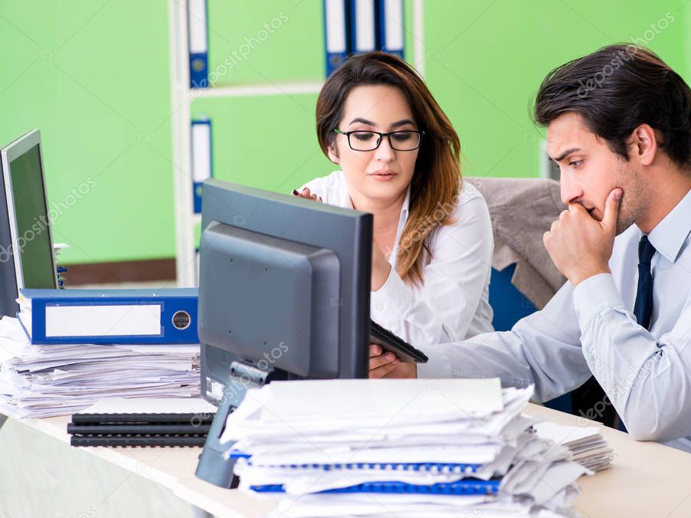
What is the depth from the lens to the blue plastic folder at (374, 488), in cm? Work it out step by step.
Opposite edges: (249, 488), (499, 486)
True size across the view ≈ 25.2 cm
Size in pixels = √((499 − 249)² + (488 − 486)²) = 250 px
Focal length ≈ 1830 px
Depth = focal length × true size / size in pixels = 1830 × 25.2 / 250 = 184.5 cm
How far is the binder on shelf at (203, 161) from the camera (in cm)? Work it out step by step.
Opposite edges: (198, 120), (200, 213)
True size across the view ≈ 33.4 cm
Size in pixels = √((200 − 198)² + (213 − 120)²) = 93 px
Depth = focal length × true size / size in pixels = 1830 × 33.4 / 93 = 657.2 cm
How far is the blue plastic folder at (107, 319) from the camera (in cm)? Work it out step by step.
Opposite edges: (18, 315), (197, 315)
True size across the view ≈ 30.4 cm
Size in pixels = 197 − 18 = 179 px
Depth = focal length × true size / size in pixels = 1830 × 30.4 / 179 = 310.8 cm
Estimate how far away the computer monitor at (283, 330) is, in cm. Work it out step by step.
Opposite edges: (239, 184), (229, 488)
True size across the view ≈ 39.3 cm
Size in pixels = √((239 − 229)² + (488 − 184)²) = 304 px
Depth = focal length × true size / size in pixels = 1830 × 39.3 / 304 = 236.6 cm
